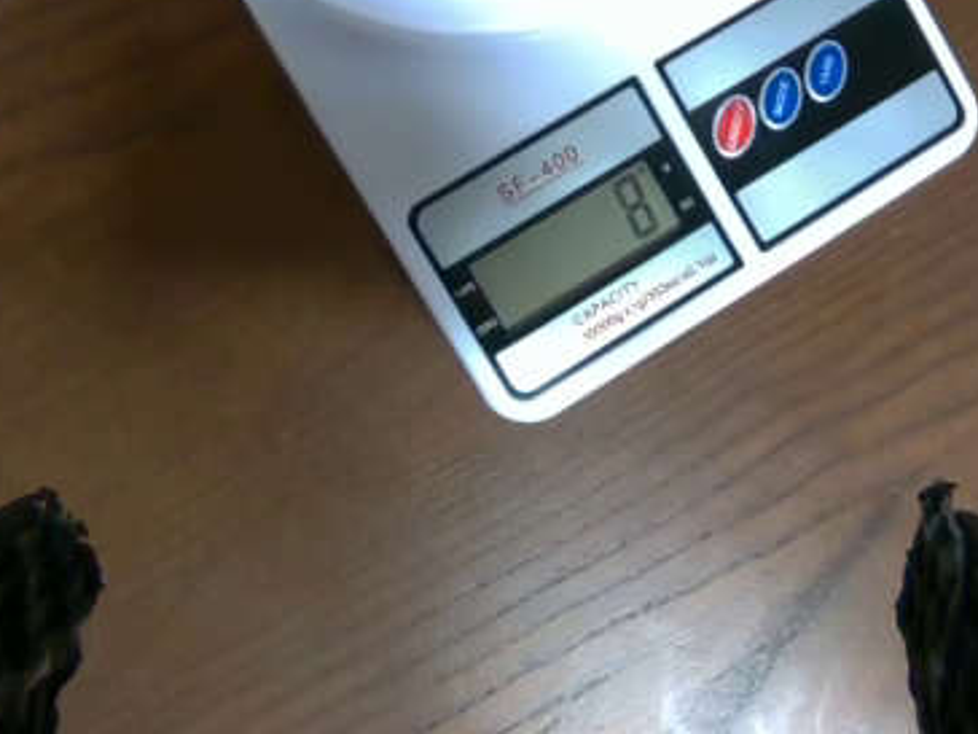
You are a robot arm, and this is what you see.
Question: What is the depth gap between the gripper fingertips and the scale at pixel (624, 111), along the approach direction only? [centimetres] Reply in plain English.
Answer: Projected onto the approach axis, the distance from the fingertips to the scale comes to 14 centimetres.

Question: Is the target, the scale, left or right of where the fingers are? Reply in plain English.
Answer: The side of the gripper that the scale is on is the right.

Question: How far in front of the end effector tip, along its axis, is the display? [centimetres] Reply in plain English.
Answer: Projected onto the approach axis, the distance from the fingertips to the display comes to 13 centimetres.

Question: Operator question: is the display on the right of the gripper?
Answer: yes

